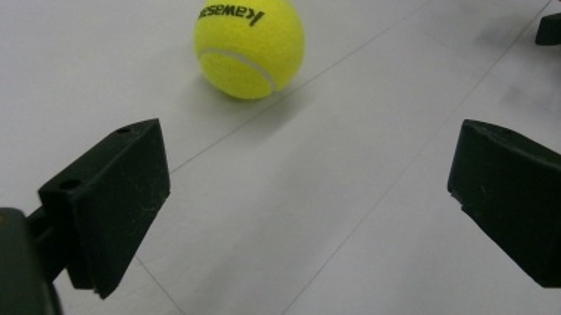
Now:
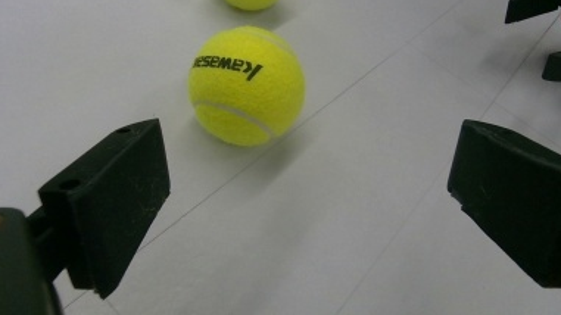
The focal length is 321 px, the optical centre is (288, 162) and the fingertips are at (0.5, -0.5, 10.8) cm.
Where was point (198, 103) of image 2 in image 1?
[203, 52]
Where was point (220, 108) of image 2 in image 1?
[224, 54]
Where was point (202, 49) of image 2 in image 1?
[207, 2]
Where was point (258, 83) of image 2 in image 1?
[260, 28]
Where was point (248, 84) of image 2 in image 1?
[250, 30]
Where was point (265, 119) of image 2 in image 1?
[267, 66]
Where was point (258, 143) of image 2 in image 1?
[260, 95]
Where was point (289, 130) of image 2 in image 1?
[290, 87]
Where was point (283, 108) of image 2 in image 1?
[284, 55]
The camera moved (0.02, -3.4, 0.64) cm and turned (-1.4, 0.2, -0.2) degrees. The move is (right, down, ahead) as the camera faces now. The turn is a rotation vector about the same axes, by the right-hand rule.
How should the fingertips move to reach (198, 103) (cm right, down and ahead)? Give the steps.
Match in image 1: (203, 52)
Lens distortion: small
Corrected for the turn = (203, 52) rotated by (1.4, -0.2, 0.2) degrees = (201, 43)
Shift in y = 43 − 103 = -60 px
Pixels from centre = 43 − 162 = -119 px
Depth = (focal length × move down − pixels from centre × move ahead) / shift = (321 × (-3.4) − (-119) × 0.64) / (-60) = (-1091.4 − (-76.16)) / (-60) = -1015.24 / (-60) = 16.9 cm
Right of the camera = (x − centre x) × depth / focal length = (198 − 288) × 16.9 / 321 = -4.7 cm
Down from the camera = (y − centre y) × depth / focal length = (103 − 162) × 16.9 / 321 = -3.1 cm
From the fingertips = (right, down, depth) − fingertips = (-4.7, -3.1, 16.9) − (0.5, -0.5, 10.8) = (-5.2, -2.6, 6.1) cm
Is that point where the fingertips would close? no
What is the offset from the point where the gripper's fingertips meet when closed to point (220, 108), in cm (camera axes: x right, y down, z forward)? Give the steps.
Match in image 1: (224, 54)
Lens distortion: small
Corrected for the turn = (224, 54) rotated by (1.4, -0.2, 0.2) degrees = (223, 45)
Shift in y = 45 − 108 = -63 px
Pixels from centre = 45 − 162 = -117 px
Depth = (focal length × move down − pixels from centre × move ahead) / shift = (321 × (-3.4) − (-117) × 0.64) / (-63) = (-1091.4 − (-74.88)) / (-63) = -1016.52 / (-63) = 16.1 cm
Right of the camera = (x − centre x) × depth / focal length = (220 − 288) × 16.1 / 321 = -3.4 cm
Down from the camera = (y − centre y) × depth / focal length = (108 − 162) × 16.1 / 321 = -2.7 cm
From the fingertips = (right, down, depth) − fingertips = (-3.4, -2.7, 16.1) − (0.5, -0.5, 10.8) = (-3.9, -2.2, 5.3) cm
Is that point where the fingertips would close? no
